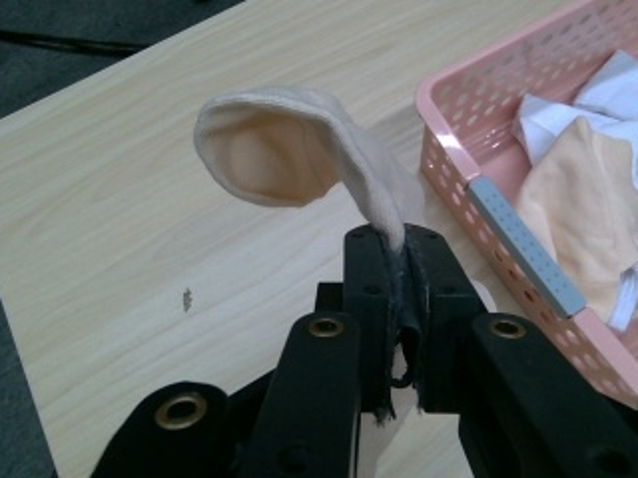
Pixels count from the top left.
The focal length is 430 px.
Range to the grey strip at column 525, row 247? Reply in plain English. The range from the camera to the grey strip at column 525, row 247 is 19.9 centimeters.
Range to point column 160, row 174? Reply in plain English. The range from the camera to point column 160, row 174 is 33.6 centimeters.
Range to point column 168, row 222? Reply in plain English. The range from the camera to point column 168, row 222 is 32.1 centimeters.
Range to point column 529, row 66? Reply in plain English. The range from the camera to point column 529, row 66 is 27.4 centimeters.
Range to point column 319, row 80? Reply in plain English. The range from the camera to point column 319, row 80 is 35.0 centimeters.
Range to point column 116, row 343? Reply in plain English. The range from the camera to point column 116, row 343 is 29.5 centimeters.
